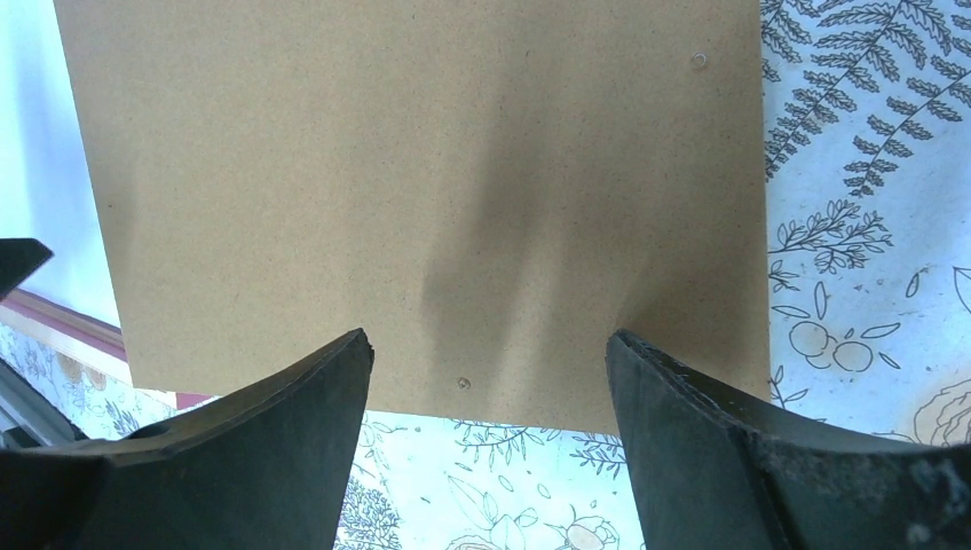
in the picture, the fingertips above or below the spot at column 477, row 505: above
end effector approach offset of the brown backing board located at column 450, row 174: 5.4 cm
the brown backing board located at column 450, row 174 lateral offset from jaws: left by 1.3 cm
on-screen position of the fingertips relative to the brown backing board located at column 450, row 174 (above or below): below
